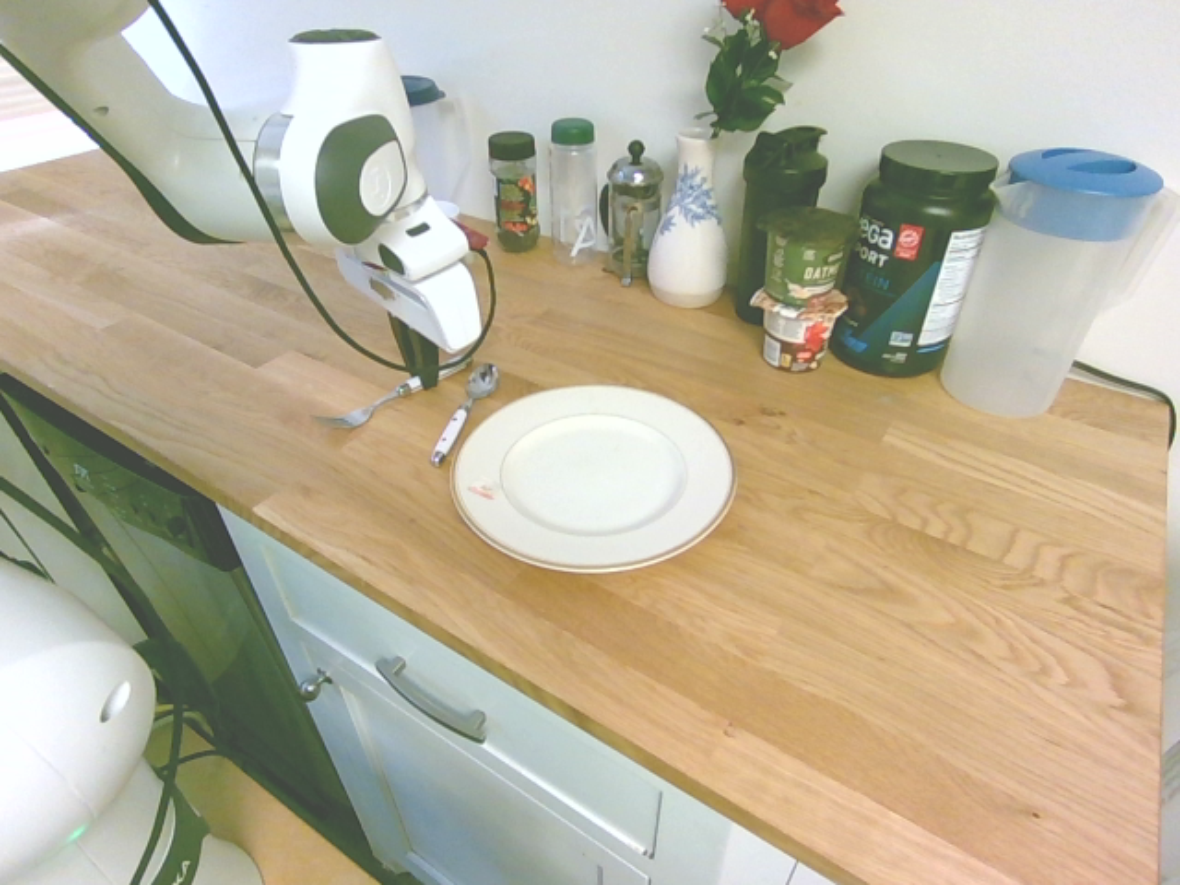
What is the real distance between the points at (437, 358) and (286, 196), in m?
0.275
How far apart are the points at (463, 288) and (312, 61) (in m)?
0.202
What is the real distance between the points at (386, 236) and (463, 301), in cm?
8.3
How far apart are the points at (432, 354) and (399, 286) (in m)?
0.094
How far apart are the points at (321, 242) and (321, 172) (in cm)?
5.9
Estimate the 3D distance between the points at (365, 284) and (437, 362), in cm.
10.4
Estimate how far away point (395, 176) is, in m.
0.556
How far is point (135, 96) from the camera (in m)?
0.465
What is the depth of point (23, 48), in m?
0.389
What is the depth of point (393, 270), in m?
0.626
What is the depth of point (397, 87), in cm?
57.6
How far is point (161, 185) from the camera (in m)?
0.514
